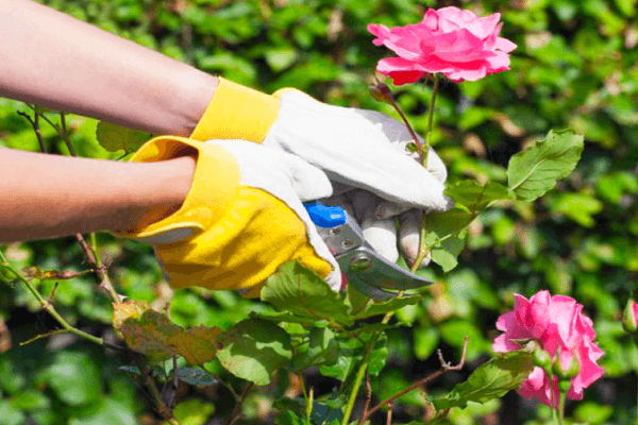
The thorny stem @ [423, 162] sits 107.6 cm from the camera.
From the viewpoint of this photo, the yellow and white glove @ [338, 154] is 105.4 cm away.
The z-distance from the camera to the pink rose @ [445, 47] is 102.0 cm.
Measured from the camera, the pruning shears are 102.9 cm away.
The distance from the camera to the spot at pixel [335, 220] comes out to 101.8 cm.
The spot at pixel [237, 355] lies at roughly 97.8 cm from the camera.
